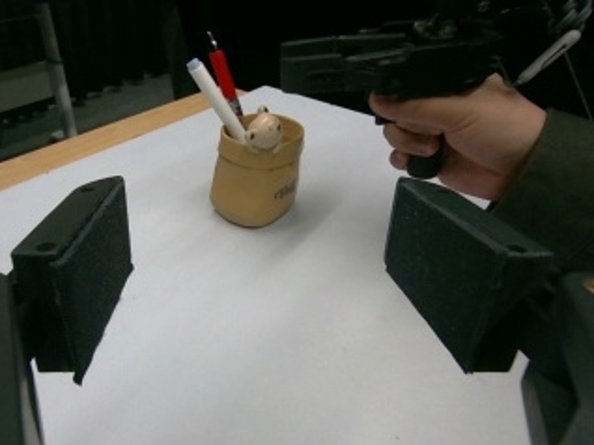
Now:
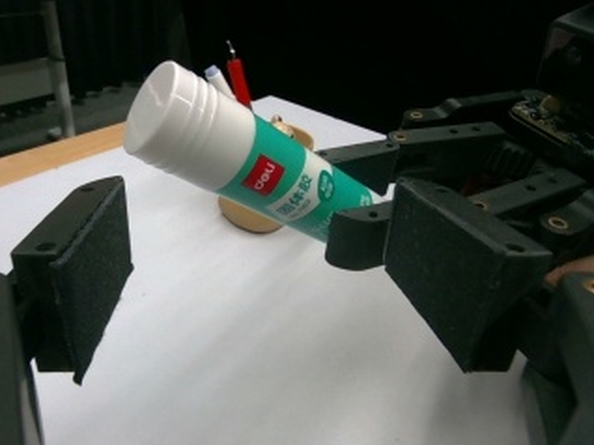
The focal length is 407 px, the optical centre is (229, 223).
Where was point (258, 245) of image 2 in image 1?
[252, 240]
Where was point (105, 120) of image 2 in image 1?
[107, 120]
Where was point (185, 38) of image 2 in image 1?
[181, 35]
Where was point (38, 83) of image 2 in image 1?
[38, 87]
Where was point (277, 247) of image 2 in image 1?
[271, 242]
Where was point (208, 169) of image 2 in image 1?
moved
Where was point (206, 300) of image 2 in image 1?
[199, 300]
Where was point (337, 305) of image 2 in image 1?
[334, 299]
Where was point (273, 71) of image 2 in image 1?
[271, 61]
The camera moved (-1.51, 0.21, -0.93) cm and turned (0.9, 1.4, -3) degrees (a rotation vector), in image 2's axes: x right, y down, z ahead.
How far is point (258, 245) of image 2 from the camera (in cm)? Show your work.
Match in image 1: (252, 240)
Lens distortion: small
Without the rotation = (252, 240) rotated by (-0.9, -1.4, 3) degrees = (241, 247)
Disparity in x = 241 - 258 = -17 px
Pixels from centre = 241 - 229 = 12 px
Depth = (focal length * move right - pixels from centre * move ahead) / disparity = (407 * (-1.51) - 12 * (-0.93)) / (-17) = (-614.57 - (-11.16)) / (-17) = -603.41 / (-17) = 35.5 cm
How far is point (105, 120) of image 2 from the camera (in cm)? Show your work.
Match in image 1: (107, 120)
Lens distortion: small
Without the rotation = (107, 120) rotated by (-0.9, -1.4, 3) degrees = (102, 120)
Disparity in x = 102 - 105 = -3 px, too small to triangulate
Depth by eye ~ 218.9 cm
